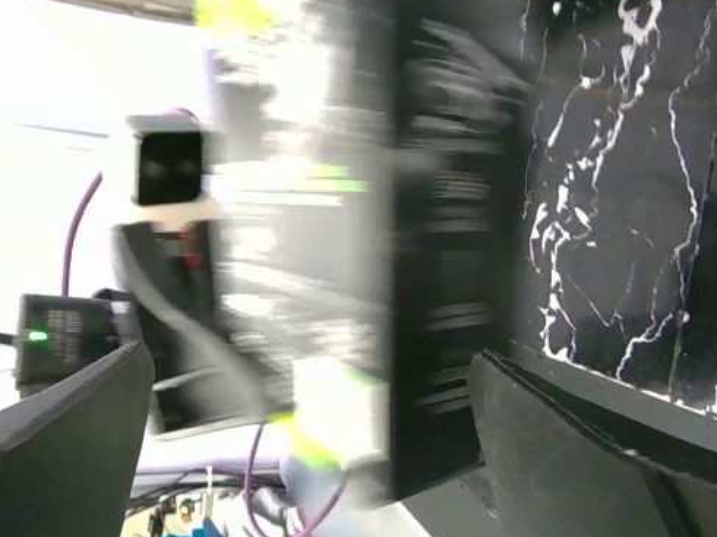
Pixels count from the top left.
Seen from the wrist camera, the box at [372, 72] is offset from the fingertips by 1.6 centimeters right.
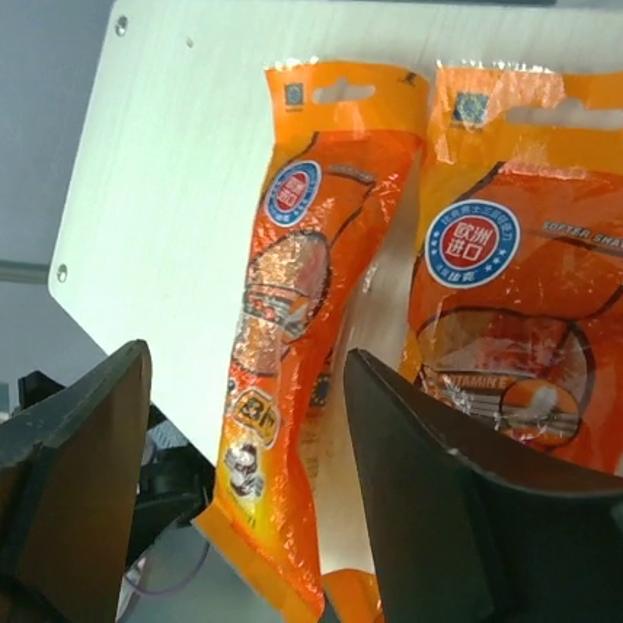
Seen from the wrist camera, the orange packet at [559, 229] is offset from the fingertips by 7.5 centimeters right.
